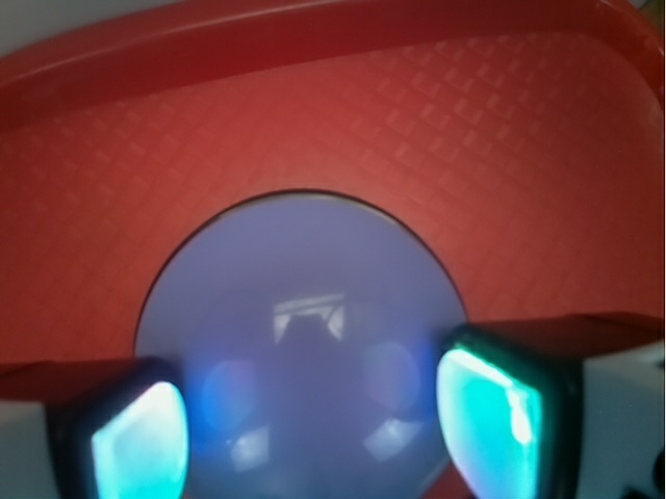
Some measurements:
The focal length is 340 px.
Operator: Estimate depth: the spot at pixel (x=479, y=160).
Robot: ~4.5 inches.
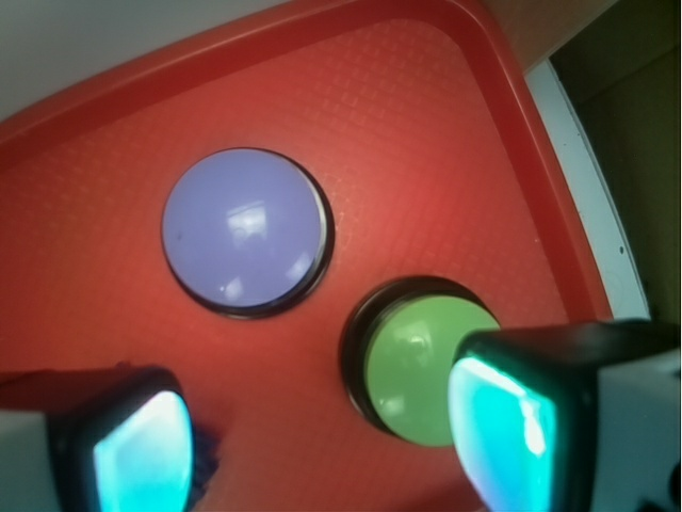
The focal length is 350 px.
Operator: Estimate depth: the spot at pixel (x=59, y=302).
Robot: ~7.2 inches.
